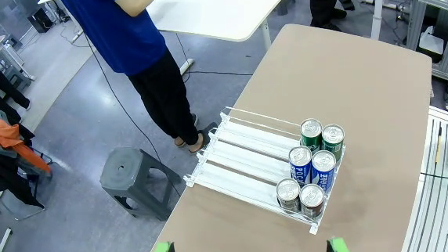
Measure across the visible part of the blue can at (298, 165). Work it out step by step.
Real size ~ 4.6 cm
Edges: (290, 165), (311, 165)
Size in pixels = 311 - 290 = 21 px
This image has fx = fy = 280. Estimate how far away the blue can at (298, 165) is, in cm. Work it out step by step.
Distance = focal length * real size / size in pixels = 280 * 4.6 / 21 = 61.3 cm
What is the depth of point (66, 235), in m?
1.76
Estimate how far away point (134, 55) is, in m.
1.09
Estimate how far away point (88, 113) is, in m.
2.36
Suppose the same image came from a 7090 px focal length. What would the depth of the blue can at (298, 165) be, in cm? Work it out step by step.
Distance = focal length * real size / size in pixels = 7090 * 4.6 / 21 = 1553.0 cm
